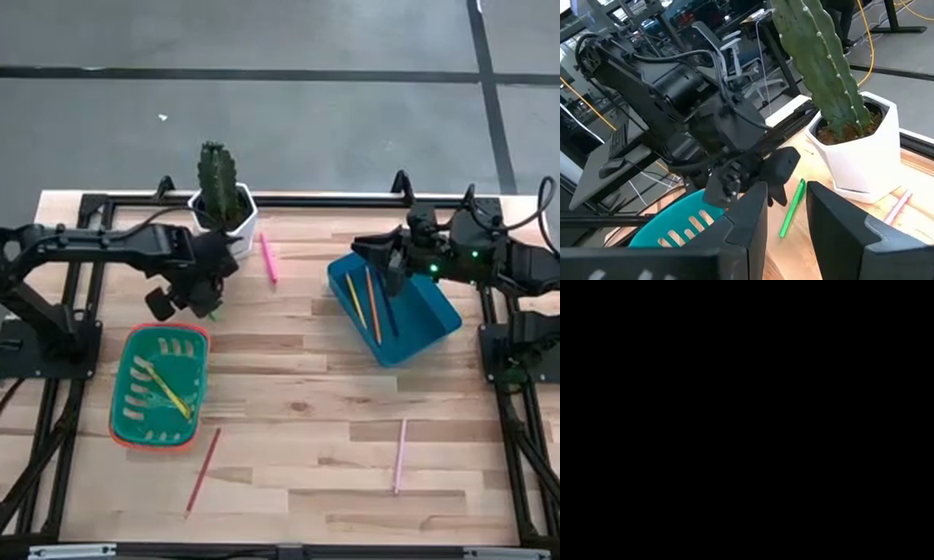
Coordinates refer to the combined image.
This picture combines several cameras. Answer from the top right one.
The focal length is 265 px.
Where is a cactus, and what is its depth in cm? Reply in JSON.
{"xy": [821, 57], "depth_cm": 33.4}
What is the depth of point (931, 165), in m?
0.45
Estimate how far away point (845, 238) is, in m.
0.07
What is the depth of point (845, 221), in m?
0.07
